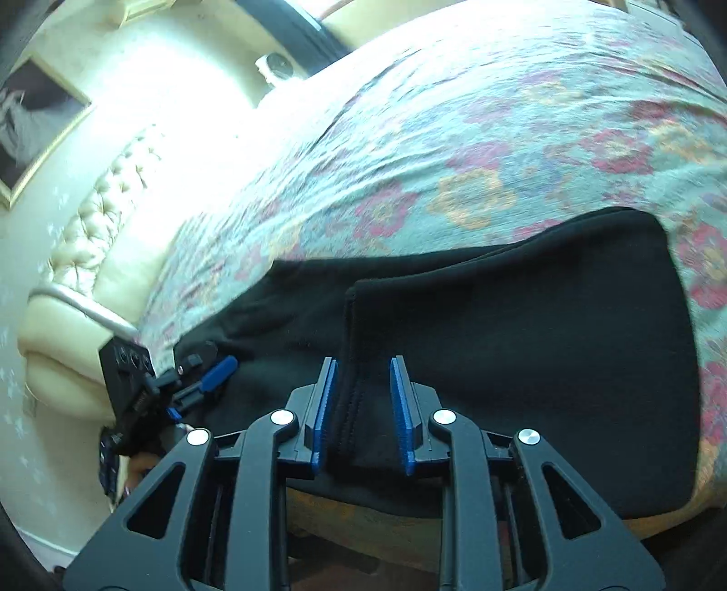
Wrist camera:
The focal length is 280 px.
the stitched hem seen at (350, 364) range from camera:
197 millimetres
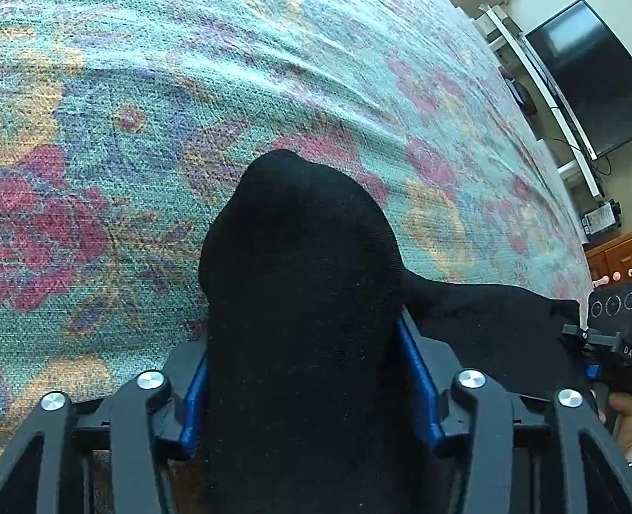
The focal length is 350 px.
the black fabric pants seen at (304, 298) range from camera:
95 millimetres
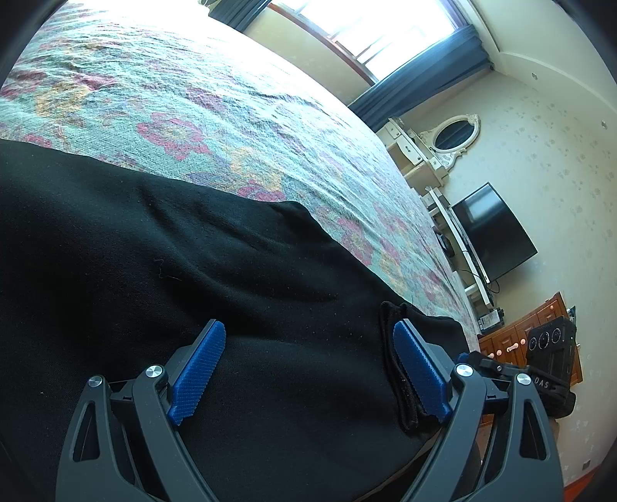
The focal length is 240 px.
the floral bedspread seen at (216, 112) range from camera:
243 millimetres
